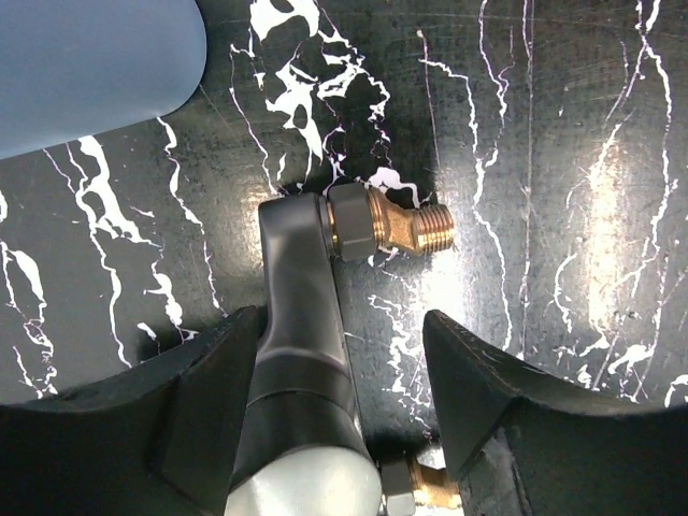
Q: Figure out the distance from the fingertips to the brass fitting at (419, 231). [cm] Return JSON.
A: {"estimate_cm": 4.6}
